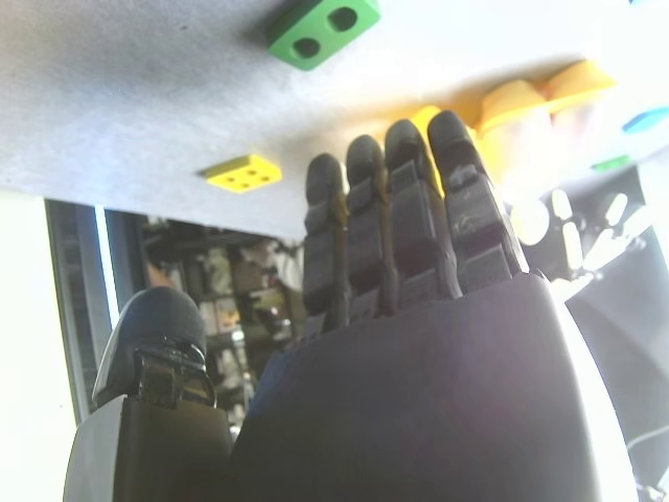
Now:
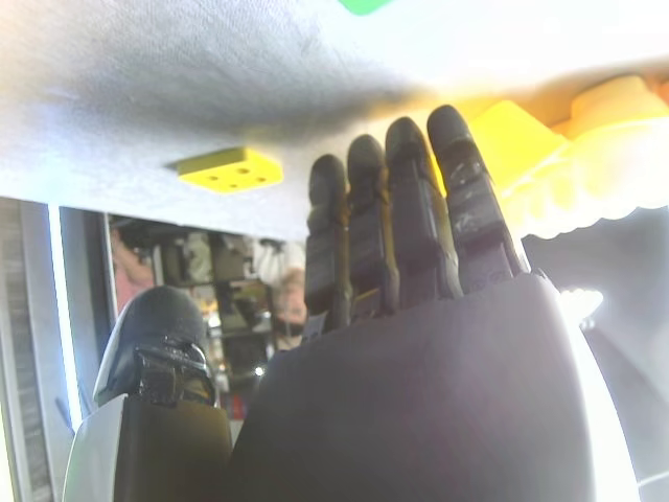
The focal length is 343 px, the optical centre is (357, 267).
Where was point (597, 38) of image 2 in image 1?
[476, 60]
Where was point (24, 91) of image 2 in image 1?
[117, 127]
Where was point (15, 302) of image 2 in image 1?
[75, 299]
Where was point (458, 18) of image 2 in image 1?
[372, 62]
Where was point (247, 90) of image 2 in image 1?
[249, 117]
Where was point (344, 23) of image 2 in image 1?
[302, 73]
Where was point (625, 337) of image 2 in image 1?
[614, 310]
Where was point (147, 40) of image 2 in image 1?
[190, 93]
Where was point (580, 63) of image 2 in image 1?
[474, 76]
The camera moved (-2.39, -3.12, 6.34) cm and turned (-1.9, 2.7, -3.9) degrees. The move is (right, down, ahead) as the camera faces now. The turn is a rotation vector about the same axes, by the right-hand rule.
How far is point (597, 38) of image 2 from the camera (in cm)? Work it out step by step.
Match in image 1: (476, 60)
Lens distortion: small
With the camera's turn undone = (476, 60) rotated by (1.9, -2.7, 3.9) degrees = (475, 56)
Parallax in x = 475 - 597 = -122 px
Pixels from centre = 475 - 357 = 118 px
Depth = (focal length · move right - pixels from centre · move ahead) / parallax = (343 · (-2.39) - 118 · 6.34) / (-122) = (-819.77 - 748.12) / (-122) = -1567.89 / (-122) = 12.9 cm
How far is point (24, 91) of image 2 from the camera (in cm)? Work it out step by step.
Match in image 1: (117, 127)
Lens distortion: too large to triangulate
Depth ≈ 9.7 cm
